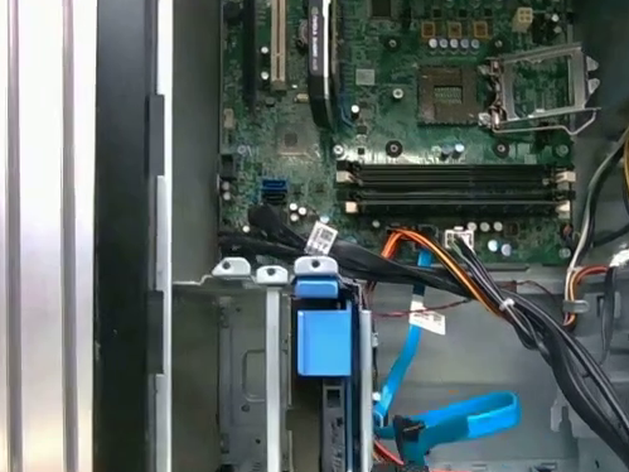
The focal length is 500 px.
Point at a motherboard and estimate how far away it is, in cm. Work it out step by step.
Position in the image: (386, 109)
Endpoints: (221, 125), (576, 125)
Size in pixels = 576 - 221 = 355 px
True size ≈ 23.9 cm
Depth = focal length · true size / size in pixels = 500 · 23.9 / 355 = 33.7 cm
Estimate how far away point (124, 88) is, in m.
0.187
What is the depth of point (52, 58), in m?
0.366
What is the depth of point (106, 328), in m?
0.183
